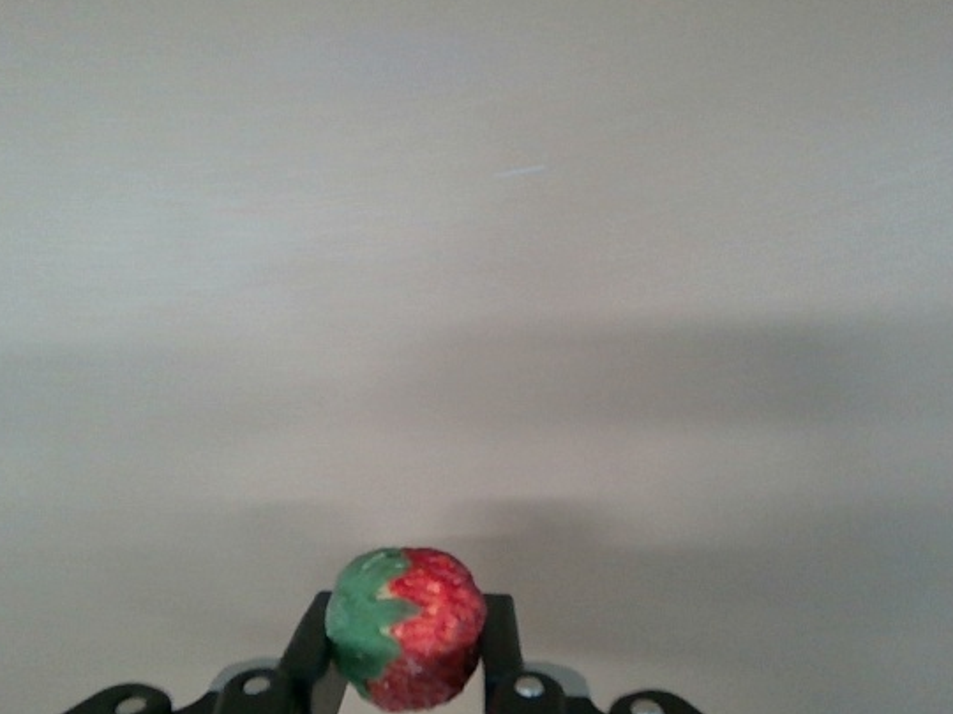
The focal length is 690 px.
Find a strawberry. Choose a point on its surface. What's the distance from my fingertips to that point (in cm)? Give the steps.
Where the fingertips would meet: at (416, 633), depth ≈ 16.4 cm
Strawberry: at (405, 619), depth ≈ 13.2 cm
Ahead = object depth - fingertip depth = 13.2 - 16.4 = -3.2 cm
Right of the fingertips ≈ 0.0 cm
Down from the fingertips ≈ -1.4 cm
Total distance = √(ahead² + right² + down²) = √((-3.2)² + 0.0² + (-1.4)²) = 3.5 cm
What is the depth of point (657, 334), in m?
0.20
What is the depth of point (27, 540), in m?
0.22
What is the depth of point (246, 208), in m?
0.20
